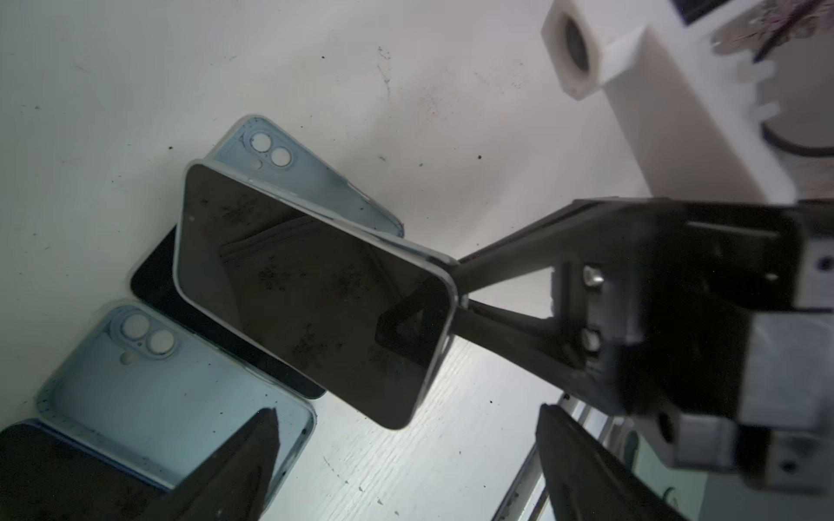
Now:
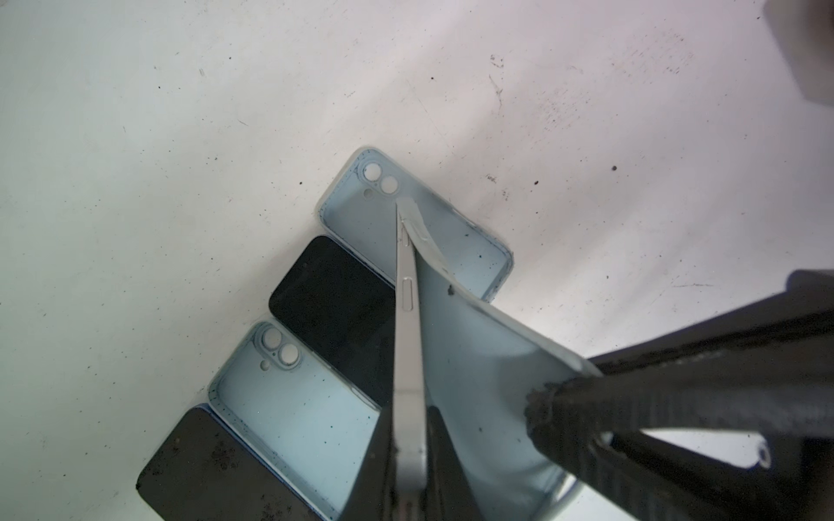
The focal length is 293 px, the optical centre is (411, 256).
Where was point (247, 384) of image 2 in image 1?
[100, 384]
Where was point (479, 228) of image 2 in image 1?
[373, 202]
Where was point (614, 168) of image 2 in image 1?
[479, 157]
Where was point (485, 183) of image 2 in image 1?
[377, 162]
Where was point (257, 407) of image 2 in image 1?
[117, 409]
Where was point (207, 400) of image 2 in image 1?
[36, 414]
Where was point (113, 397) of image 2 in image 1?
out of view
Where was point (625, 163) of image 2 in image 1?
[488, 154]
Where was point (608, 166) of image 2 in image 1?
[475, 155]
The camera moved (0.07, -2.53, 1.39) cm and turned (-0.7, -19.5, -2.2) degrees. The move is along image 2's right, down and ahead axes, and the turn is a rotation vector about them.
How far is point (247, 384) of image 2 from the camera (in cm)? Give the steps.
Match in image 1: (100, 384)
Lens distortion: small, but non-square pixels can throw off triangulation
Depth by eye ≈ 22.3 cm
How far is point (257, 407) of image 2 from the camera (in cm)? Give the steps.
Match in image 1: (117, 409)
Lens distortion: small, but non-square pixels can throw off triangulation
Depth by eye ≈ 22.0 cm
